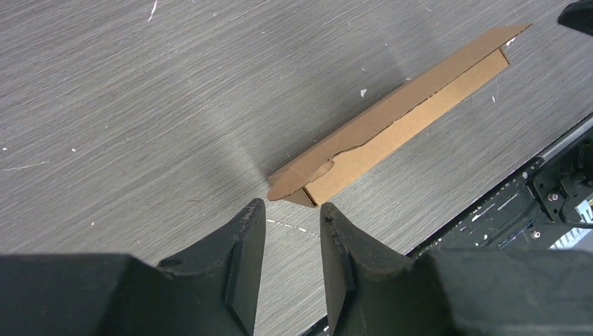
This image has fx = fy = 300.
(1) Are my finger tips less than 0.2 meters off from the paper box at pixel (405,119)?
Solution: yes
